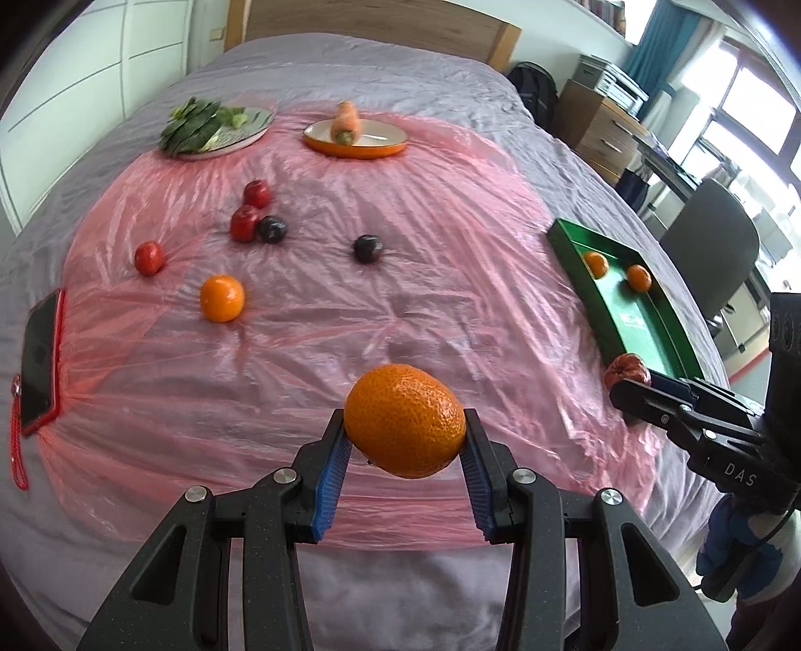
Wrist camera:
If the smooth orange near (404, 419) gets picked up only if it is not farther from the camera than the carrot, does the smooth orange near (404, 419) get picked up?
Yes
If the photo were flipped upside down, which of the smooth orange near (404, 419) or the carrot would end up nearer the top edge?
The smooth orange
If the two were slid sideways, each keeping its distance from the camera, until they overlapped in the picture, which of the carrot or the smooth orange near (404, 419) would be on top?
The smooth orange
